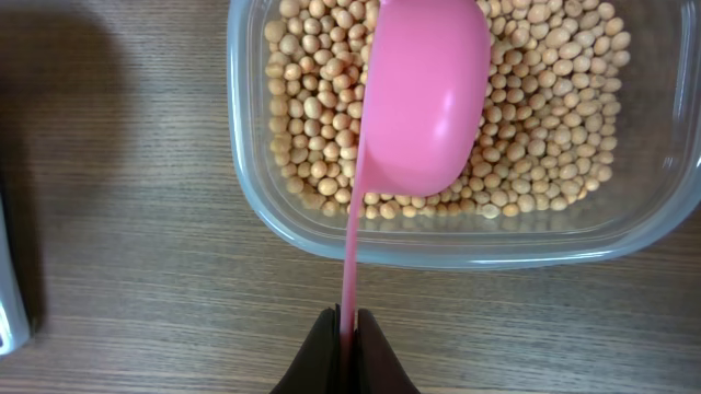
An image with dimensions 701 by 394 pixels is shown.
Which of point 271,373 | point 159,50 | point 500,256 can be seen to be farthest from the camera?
point 271,373

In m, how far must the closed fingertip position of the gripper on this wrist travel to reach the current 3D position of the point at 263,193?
0.055

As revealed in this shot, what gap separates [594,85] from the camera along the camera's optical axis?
0.142 metres

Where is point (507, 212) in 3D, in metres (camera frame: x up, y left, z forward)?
(-0.007, -0.068, 0.149)

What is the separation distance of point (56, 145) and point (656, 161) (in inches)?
11.38

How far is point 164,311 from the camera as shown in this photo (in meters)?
0.214

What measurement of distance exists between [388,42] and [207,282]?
171mm

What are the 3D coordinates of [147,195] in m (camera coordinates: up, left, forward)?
(0.001, 0.115, 0.204)

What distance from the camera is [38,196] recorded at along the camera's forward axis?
0.681 feet

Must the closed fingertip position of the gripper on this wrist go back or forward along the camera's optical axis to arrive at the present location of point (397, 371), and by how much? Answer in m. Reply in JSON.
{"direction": "back", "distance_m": 0.032}

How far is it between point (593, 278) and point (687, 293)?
0.165 feet

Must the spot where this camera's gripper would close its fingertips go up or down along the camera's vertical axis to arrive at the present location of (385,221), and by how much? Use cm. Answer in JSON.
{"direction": "up", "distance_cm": 2.5}

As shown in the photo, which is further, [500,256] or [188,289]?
[188,289]

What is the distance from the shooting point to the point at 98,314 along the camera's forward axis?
0.711 feet

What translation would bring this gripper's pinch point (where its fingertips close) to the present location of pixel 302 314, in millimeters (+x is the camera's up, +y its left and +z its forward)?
(-35, 26, 113)

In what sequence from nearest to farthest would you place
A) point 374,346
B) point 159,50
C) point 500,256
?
point 374,346 < point 500,256 < point 159,50

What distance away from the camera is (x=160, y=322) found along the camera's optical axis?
21.5cm

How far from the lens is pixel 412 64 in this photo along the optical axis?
103mm

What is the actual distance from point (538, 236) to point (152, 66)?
0.675ft

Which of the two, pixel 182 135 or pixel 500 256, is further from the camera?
pixel 182 135

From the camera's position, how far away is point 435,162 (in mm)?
111

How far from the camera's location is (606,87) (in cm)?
14.1

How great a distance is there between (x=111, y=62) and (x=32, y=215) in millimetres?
104

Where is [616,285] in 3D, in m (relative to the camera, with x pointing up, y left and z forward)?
(-0.049, -0.149, 0.195)

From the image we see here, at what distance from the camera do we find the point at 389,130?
0.106 meters

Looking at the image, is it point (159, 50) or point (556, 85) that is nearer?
point (556, 85)

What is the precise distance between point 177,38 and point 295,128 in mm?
94
